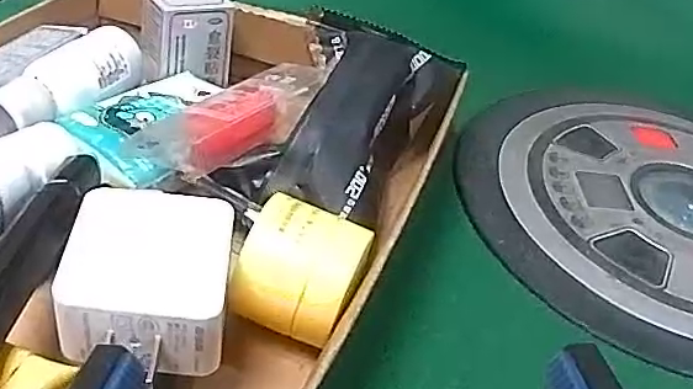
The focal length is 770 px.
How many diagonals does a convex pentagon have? A convex pentagon has five diagonals.
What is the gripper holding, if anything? Nothing
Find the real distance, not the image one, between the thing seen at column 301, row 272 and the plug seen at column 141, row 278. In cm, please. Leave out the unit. 4.6
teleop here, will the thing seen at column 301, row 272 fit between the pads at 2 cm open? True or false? false
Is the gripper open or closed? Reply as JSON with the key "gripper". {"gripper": "open"}
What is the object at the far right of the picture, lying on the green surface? It is a flat, round black and grey disc with dark panels and a red patch on it.
